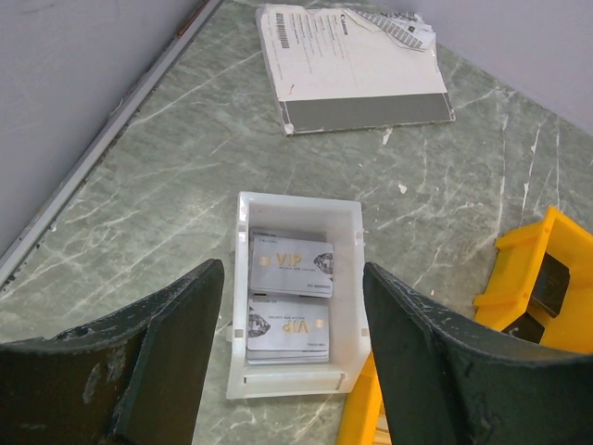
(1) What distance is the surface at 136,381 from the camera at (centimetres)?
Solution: From the lens, the surface at 136,381 is about 7.2 centimetres away.
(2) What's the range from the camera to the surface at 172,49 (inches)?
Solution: Relative to the camera, the surface at 172,49 sits at a depth of 17.5 inches.
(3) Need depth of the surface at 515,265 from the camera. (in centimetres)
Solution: The surface at 515,265 sits 42.7 centimetres from the camera.
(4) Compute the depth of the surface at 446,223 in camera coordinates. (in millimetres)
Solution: The camera sees the surface at 446,223 at a depth of 471 millimetres.
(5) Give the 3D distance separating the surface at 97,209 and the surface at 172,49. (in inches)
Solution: Taking depth into account, the surface at 97,209 and the surface at 172,49 are 8.6 inches apart.
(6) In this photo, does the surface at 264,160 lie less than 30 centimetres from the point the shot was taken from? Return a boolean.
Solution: False
